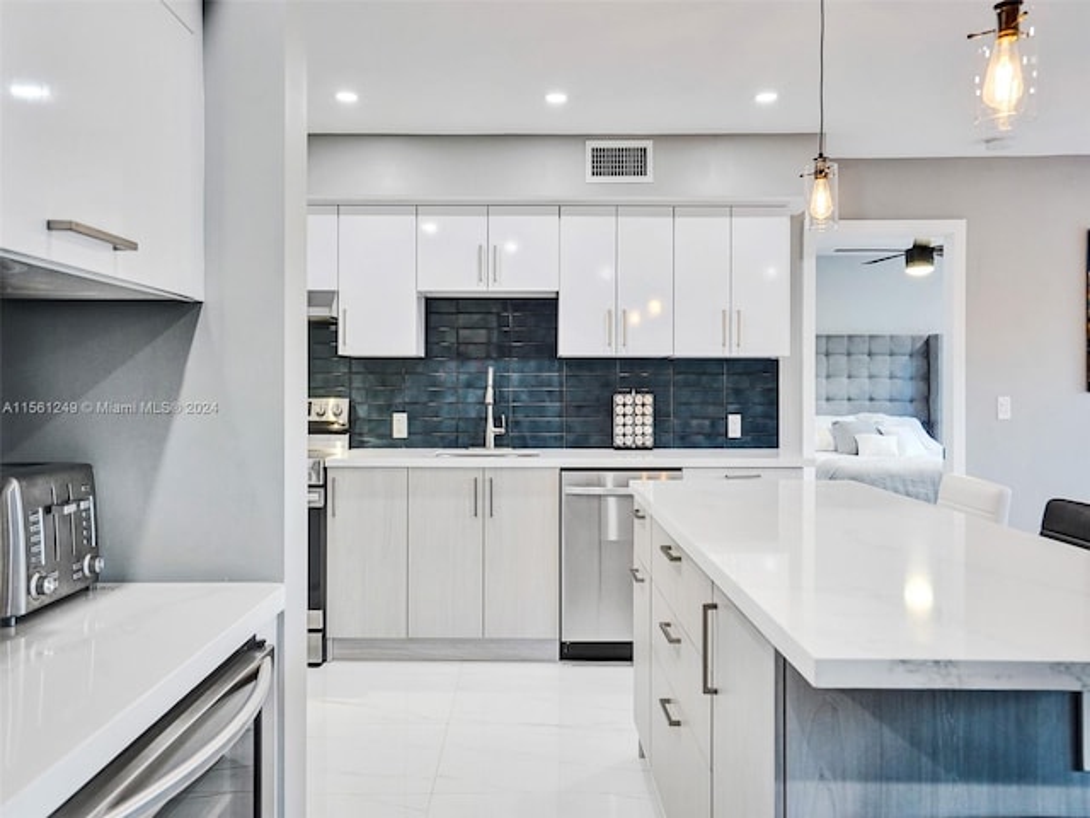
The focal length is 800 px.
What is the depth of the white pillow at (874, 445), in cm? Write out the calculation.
Edge pixels: (856, 444), (898, 445)
True size ≈ 36.6 cm
Size in pixels = sqrt((898 - 856)^2 + (445 - 444)^2) = 42 px
Depth = focal length * true size / size in pixels = 800 * 36.6 / 42 = 697.1 cm
